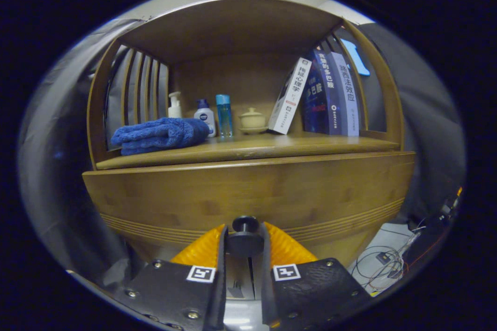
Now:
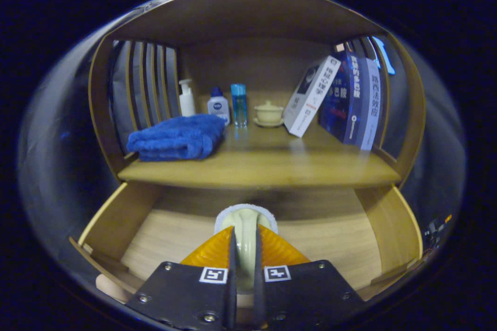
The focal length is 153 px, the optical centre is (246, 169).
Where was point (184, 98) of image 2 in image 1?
[173, 110]
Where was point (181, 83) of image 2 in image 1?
[171, 95]
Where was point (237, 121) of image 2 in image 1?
[222, 131]
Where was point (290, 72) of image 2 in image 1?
[271, 84]
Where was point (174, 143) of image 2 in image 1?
[156, 129]
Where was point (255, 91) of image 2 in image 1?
[239, 104]
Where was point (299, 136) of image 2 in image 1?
[284, 133]
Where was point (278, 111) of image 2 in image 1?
[262, 115]
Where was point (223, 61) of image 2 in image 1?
[209, 78]
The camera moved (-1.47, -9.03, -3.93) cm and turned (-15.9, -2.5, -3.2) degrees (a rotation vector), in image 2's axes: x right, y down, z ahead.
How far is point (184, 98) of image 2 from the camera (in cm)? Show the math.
Match in image 1: (173, 110)
Lens distortion: too large to triangulate
Depth by eye ≈ 37.5 cm
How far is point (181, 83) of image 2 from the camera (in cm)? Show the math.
Match in image 1: (171, 95)
Lens distortion: too large to triangulate
Depth by eye ≈ 34.6 cm
